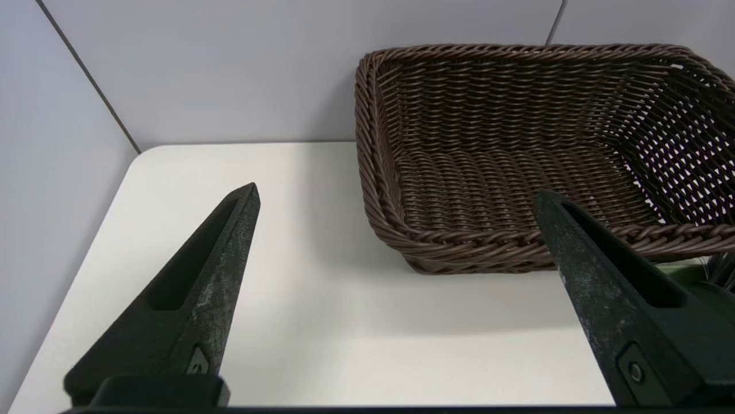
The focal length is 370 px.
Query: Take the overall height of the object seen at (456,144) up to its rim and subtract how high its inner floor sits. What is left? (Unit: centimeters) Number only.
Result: 9.4
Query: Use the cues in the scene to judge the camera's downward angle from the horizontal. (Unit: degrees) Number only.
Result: 52
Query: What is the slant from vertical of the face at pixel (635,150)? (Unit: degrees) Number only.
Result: 19
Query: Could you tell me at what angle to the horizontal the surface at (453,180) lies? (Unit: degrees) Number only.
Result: 1
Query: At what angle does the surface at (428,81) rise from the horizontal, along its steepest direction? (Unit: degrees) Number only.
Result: 82
